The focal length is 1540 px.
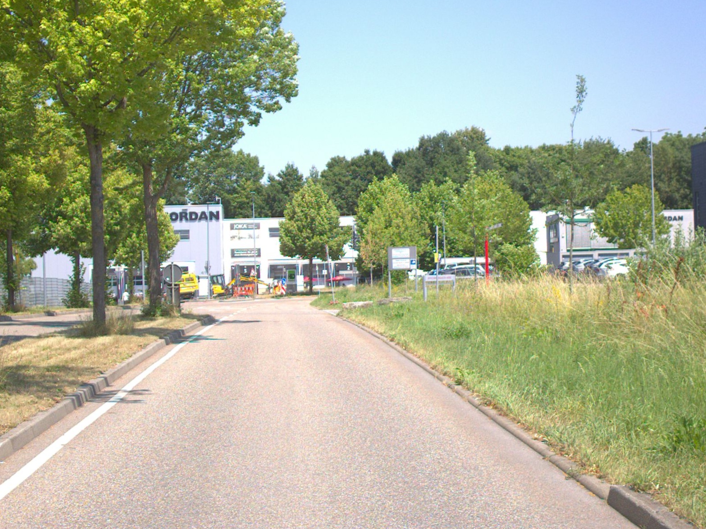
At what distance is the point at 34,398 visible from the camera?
1487 centimetres

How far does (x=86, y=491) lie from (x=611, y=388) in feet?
17.1

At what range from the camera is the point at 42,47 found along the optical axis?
2517cm

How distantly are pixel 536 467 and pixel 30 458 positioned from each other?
3.79m

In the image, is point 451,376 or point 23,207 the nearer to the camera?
point 451,376

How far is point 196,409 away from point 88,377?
267cm

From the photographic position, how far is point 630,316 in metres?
19.2

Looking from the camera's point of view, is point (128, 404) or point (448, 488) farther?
point (128, 404)

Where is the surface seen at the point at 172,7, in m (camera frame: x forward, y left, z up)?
(25.20, 2.95, 4.18)

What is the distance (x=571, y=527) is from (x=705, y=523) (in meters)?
0.97

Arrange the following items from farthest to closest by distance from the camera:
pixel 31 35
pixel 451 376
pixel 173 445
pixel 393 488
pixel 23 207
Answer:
pixel 23 207, pixel 31 35, pixel 451 376, pixel 173 445, pixel 393 488

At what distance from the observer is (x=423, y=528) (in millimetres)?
8523

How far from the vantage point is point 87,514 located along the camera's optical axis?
911 centimetres

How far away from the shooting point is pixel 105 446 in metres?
12.5

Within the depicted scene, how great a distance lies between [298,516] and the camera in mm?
8935

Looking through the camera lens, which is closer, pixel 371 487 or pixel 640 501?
pixel 640 501

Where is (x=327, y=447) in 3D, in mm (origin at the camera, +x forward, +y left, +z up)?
(12251, 201, -1444)

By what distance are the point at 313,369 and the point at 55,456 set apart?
925 centimetres

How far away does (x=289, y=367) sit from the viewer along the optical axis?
21.4m

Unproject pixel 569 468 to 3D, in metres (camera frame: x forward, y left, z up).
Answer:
(10.78, -1.50, -1.42)

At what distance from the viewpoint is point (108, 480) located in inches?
414

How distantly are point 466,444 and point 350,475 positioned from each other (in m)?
2.11

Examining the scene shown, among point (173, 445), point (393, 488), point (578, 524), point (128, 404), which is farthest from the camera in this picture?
point (128, 404)
